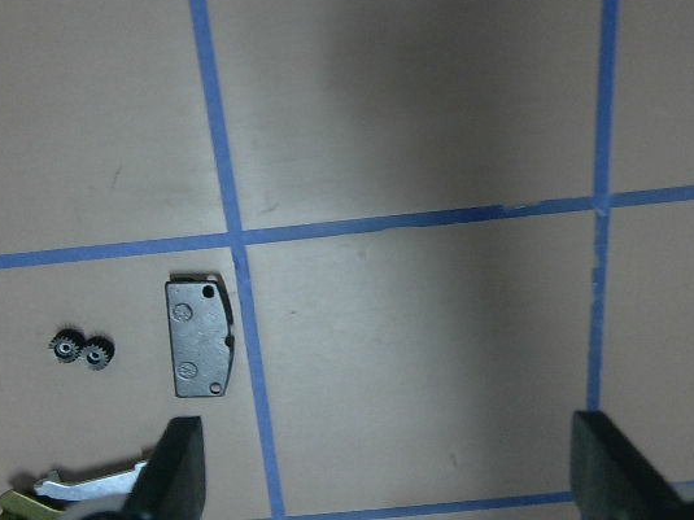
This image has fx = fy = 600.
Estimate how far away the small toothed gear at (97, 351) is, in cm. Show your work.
True size ~ 2.2 cm
Edges: (87, 362), (110, 339)
Size in the image = sqrt((110 - 87)**2 + (362 - 339)**2) = 33 px
Distance from the camera = focal length * true size / size in the image = 600 * 2.2 / 33 = 40.0 cm
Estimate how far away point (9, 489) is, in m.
0.46
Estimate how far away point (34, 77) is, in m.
0.37
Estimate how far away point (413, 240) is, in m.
0.40
